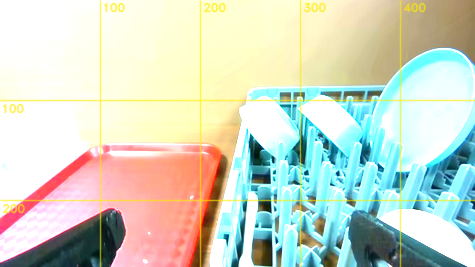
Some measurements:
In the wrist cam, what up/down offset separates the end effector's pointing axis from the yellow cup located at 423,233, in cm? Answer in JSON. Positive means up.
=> {"up_cm": -5.9}
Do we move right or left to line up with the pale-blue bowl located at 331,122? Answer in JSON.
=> {"value": "right"}
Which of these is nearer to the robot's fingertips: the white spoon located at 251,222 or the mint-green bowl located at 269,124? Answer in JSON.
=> {"value": "white spoon"}
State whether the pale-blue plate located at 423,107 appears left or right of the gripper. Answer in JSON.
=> {"value": "right"}
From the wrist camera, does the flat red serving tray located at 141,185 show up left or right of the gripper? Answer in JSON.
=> {"value": "left"}
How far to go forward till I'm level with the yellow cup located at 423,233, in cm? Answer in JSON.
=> {"value_cm": 4.8}
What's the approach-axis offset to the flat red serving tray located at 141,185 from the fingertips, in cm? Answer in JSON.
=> {"value_cm": 27.3}
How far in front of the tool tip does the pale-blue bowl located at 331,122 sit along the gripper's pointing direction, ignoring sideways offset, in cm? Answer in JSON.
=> {"value_cm": 27.1}
